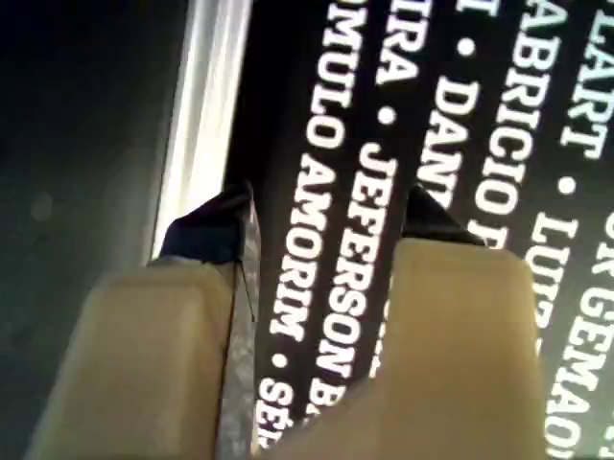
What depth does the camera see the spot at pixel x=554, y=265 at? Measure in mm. about 358 millimetres
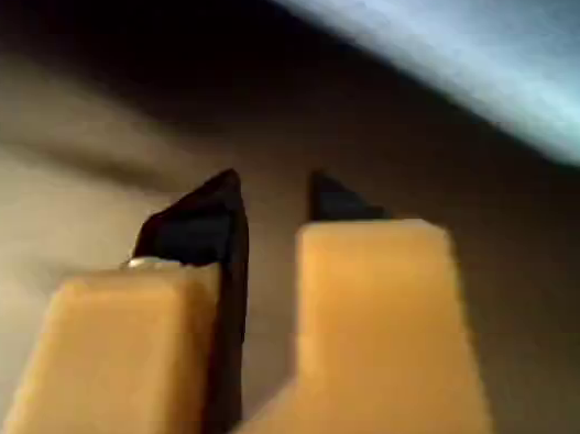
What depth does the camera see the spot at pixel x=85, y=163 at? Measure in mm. about 190 millimetres
